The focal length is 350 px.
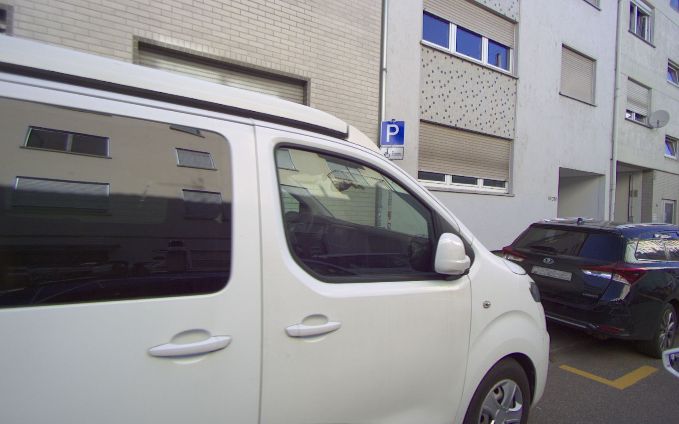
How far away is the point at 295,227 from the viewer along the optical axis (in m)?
1.44

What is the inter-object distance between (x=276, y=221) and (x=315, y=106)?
530 mm

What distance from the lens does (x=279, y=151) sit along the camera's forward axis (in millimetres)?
1438

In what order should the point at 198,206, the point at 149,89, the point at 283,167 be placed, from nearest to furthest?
1. the point at 149,89
2. the point at 198,206
3. the point at 283,167

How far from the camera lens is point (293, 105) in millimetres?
1405

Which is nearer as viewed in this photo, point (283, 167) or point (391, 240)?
point (283, 167)

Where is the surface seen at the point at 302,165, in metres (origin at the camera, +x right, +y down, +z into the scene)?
(-0.17, -0.20, 1.51)

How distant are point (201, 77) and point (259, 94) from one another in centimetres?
31

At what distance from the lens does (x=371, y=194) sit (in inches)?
63.9

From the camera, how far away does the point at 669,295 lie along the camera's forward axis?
407 centimetres

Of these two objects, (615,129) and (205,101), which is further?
(615,129)

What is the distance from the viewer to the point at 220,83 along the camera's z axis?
3.92ft

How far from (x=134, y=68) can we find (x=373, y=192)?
1.08 metres

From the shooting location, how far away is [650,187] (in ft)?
43.3

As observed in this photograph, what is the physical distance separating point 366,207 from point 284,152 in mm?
457

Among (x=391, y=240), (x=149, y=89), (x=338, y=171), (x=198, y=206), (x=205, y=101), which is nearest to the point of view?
(x=149, y=89)

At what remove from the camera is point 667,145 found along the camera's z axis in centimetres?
1454

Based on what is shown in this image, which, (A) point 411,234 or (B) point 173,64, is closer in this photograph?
(B) point 173,64

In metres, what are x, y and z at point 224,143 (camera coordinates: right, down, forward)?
(-0.44, -0.26, 1.31)

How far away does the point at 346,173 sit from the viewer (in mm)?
1582

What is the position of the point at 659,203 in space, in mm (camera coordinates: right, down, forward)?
(12641, -428, 13883)

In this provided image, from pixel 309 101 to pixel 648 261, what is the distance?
4.37 metres

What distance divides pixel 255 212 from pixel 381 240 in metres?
0.75
